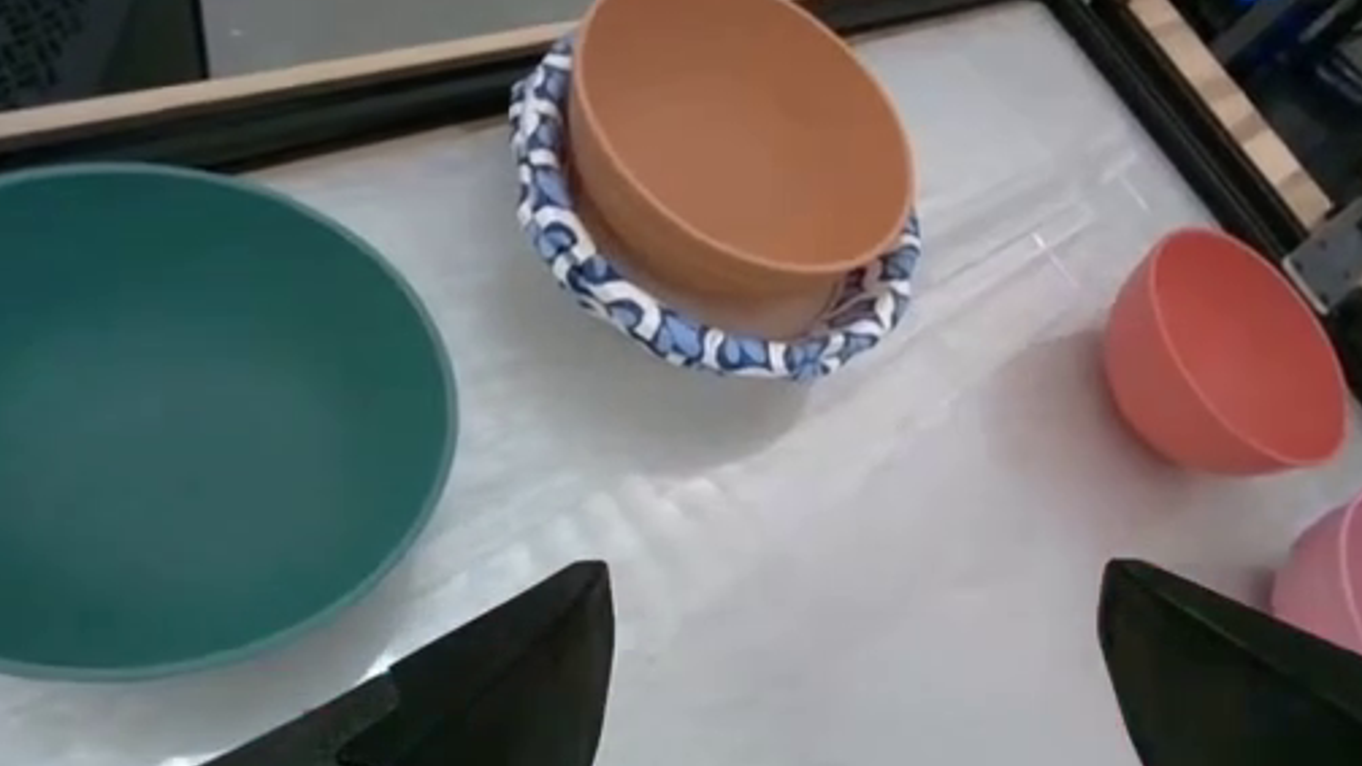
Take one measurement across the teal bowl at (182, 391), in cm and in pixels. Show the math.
Physical size ≈ 15.1 cm
Opposite edges: (178, 171), (178, 669)
Size in pixels = 669 - 171 = 498 px
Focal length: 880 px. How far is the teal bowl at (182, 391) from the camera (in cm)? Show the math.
Depth = focal length * physical size / size in pixels = 880 * 15.1 / 498 = 26.7 cm
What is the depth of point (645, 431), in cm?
38.8
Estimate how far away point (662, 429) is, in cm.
39.2
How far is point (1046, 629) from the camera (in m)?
0.44
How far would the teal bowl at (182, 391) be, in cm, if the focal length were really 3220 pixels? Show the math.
Depth = focal length * physical size / size in pixels = 3220 * 15.1 / 498 = 97.6 cm
